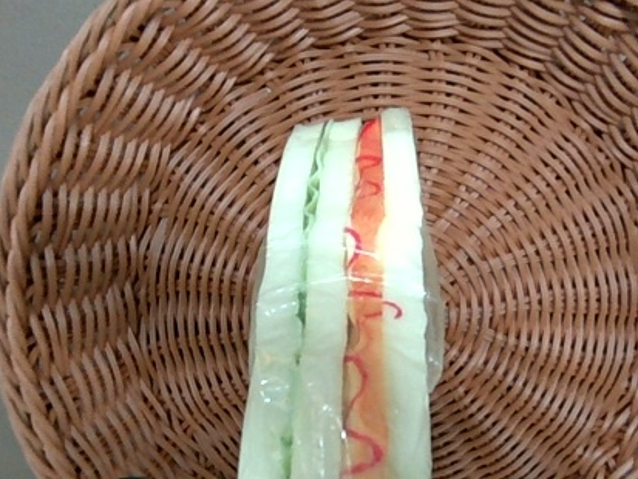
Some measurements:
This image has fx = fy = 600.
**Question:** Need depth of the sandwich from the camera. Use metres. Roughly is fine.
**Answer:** 0.16

